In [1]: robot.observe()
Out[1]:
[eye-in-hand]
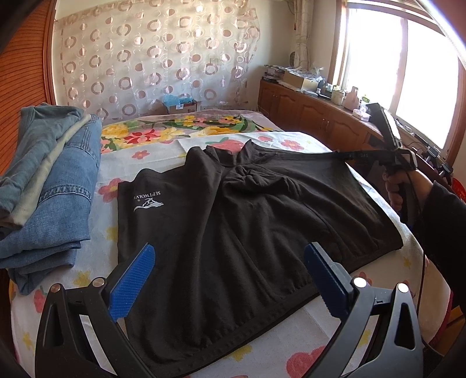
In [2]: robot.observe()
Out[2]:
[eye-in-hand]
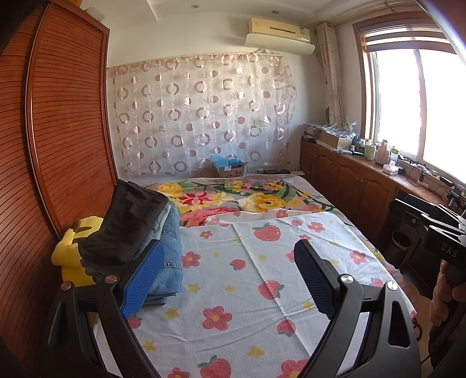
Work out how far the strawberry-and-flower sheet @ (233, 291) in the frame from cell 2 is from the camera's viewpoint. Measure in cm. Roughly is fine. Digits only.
31
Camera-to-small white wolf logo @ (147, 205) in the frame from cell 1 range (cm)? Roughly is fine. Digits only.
21
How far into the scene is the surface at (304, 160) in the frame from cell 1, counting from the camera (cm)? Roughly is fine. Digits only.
33
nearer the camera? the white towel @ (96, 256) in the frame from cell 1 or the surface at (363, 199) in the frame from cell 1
white towel @ (96, 256) in the frame from cell 1
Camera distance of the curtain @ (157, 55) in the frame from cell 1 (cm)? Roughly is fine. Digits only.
131
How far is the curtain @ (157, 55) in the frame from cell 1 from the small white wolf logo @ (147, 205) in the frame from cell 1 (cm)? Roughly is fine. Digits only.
192
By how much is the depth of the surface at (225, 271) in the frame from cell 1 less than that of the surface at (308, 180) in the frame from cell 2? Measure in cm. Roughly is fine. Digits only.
197
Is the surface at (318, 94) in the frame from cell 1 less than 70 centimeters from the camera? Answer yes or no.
No
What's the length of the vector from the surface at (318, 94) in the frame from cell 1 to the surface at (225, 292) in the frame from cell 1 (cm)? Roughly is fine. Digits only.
192
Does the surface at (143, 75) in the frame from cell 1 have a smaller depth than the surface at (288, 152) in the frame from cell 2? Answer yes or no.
Yes
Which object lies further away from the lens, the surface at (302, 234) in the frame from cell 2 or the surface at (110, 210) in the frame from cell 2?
surface at (302, 234) in the frame from cell 2
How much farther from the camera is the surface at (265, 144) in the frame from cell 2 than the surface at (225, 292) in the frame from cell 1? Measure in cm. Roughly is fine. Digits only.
198
